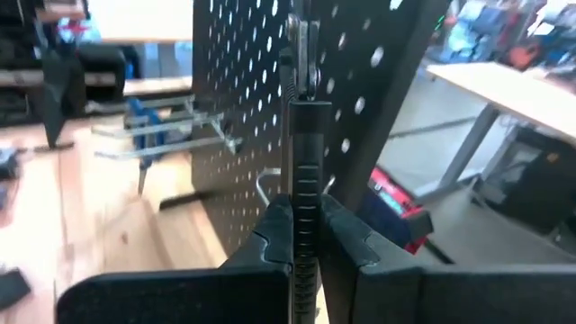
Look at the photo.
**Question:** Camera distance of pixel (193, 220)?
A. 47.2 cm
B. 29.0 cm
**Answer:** A

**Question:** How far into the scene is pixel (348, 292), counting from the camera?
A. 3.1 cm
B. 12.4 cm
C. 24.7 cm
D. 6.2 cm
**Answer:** D

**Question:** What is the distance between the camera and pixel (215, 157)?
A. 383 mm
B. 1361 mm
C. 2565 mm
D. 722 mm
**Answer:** A

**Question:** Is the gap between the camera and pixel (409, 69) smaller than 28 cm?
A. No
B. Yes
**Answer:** B

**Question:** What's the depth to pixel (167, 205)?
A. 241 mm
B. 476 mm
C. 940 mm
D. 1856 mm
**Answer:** B

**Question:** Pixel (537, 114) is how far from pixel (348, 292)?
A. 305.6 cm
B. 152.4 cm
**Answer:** B

